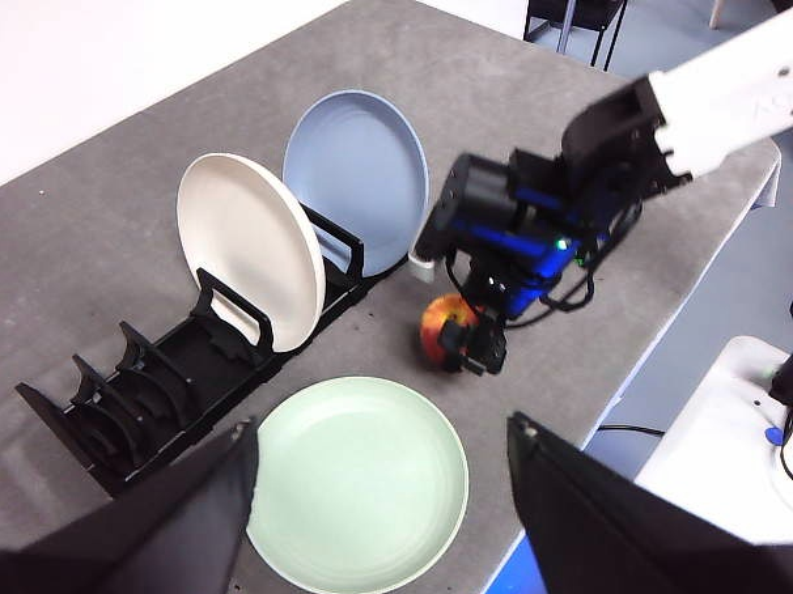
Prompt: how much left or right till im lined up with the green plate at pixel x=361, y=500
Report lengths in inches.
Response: 0.8 to the left

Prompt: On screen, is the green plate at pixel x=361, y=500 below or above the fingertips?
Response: below

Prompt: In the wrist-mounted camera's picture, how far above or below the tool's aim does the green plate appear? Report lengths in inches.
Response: 10.6 down

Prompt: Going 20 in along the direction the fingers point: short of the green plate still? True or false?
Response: false

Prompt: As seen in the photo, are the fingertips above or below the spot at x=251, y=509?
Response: above

